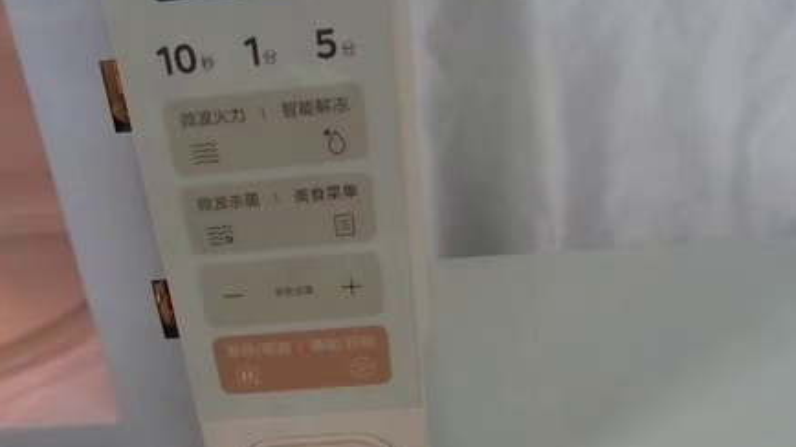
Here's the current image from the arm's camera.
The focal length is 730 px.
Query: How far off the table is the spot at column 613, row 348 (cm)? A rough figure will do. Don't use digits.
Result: Zero centimetres.
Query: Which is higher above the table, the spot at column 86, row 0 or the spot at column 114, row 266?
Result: The spot at column 86, row 0.
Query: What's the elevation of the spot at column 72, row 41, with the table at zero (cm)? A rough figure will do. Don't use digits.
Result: Twenty centimetres.
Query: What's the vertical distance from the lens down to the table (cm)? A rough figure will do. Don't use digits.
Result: Twenty-two centimetres.
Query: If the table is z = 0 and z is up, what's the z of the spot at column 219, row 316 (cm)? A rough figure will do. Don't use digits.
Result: Eleven centimetres.
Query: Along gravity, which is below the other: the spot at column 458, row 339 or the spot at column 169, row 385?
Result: The spot at column 458, row 339.
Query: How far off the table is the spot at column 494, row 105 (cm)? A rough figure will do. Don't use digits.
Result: Eight centimetres.
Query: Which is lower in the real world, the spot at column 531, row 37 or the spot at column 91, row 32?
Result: The spot at column 531, row 37.
